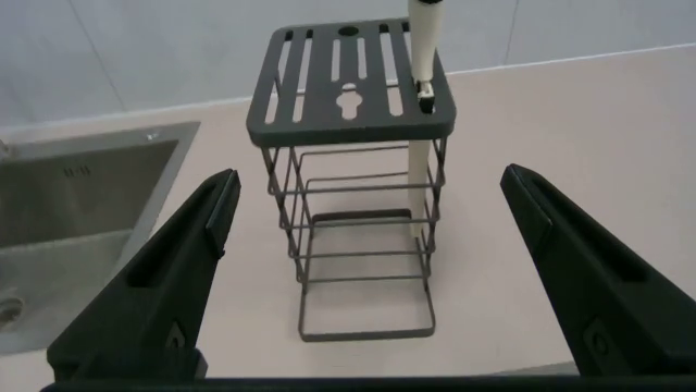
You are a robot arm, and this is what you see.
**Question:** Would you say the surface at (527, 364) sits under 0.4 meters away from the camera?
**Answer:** yes

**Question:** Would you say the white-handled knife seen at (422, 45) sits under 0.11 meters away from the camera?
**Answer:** no

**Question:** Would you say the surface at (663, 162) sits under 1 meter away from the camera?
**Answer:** yes

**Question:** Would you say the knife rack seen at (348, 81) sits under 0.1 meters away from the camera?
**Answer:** no

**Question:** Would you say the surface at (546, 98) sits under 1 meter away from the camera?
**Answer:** yes

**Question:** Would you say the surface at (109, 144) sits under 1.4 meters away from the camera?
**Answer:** yes

